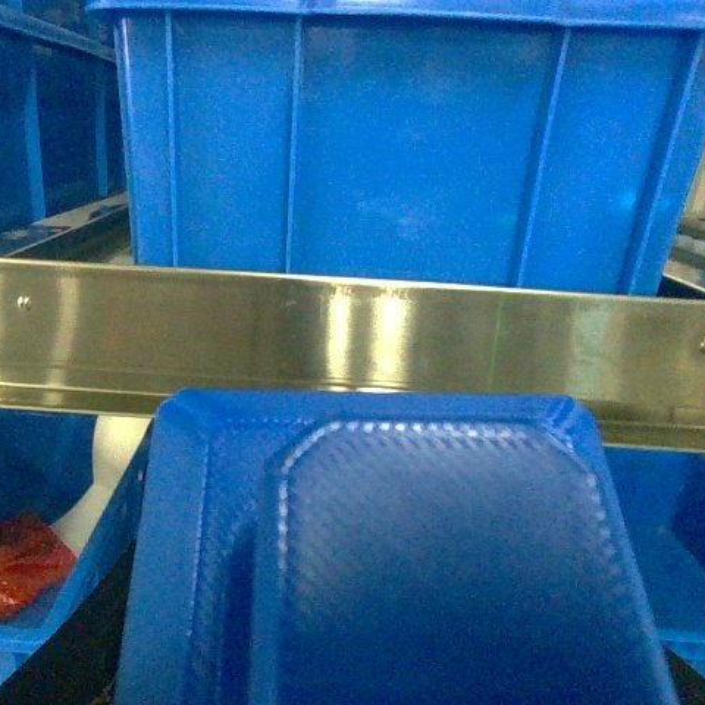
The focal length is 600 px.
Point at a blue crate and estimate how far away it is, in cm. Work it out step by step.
Position in the image: (442, 140)
Opposite edges: (125, 146), (701, 146)
Size in pixels = 701 − 125 = 576 px
Real size ≈ 30.8 cm
Depth = focal length × real size ÷ size in pixels = 600 × 30.8 ÷ 576 = 32.1 cm
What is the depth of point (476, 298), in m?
0.30
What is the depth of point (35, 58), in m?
0.46
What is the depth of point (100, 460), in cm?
98.1
